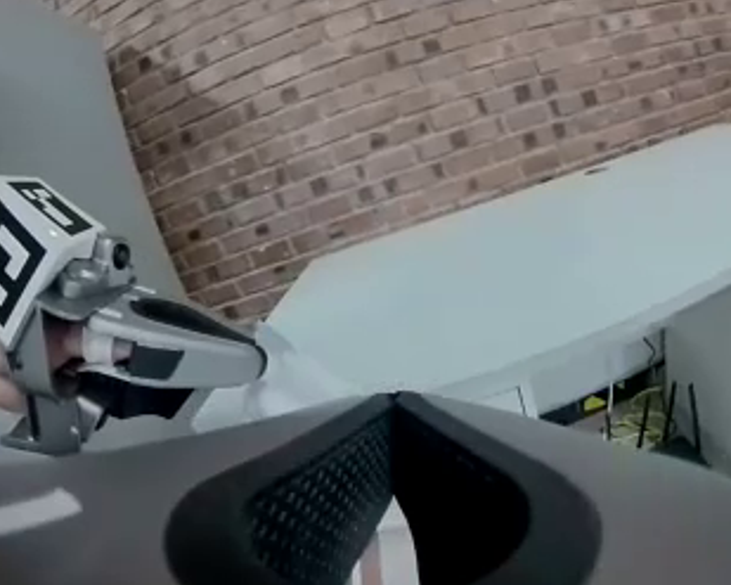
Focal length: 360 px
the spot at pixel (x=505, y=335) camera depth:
33 centimeters
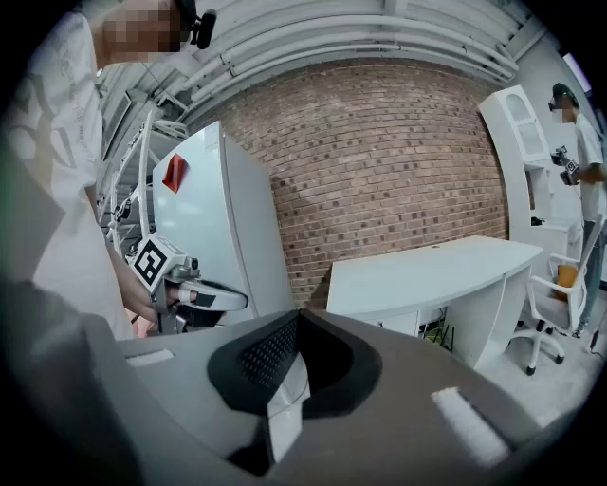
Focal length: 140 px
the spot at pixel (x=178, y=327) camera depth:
17 centimeters
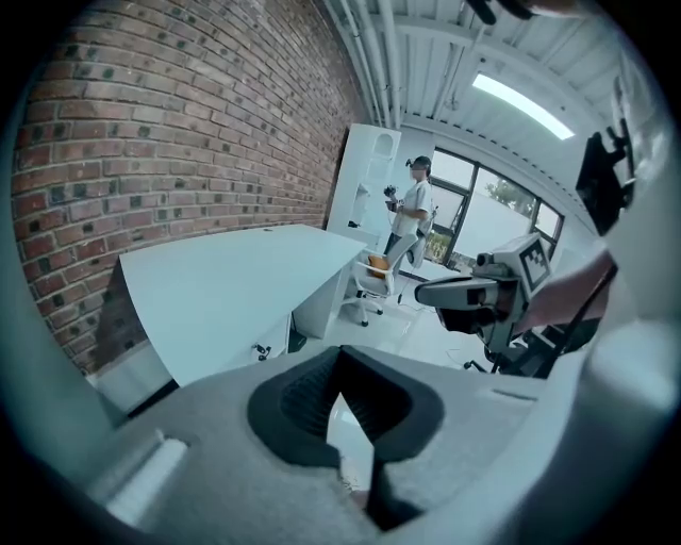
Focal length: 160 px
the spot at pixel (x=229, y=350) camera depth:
21 centimeters
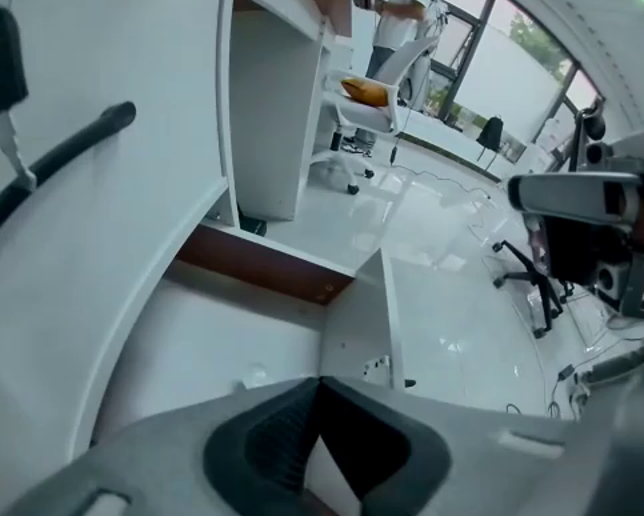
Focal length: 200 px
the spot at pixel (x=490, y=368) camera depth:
66 centimeters
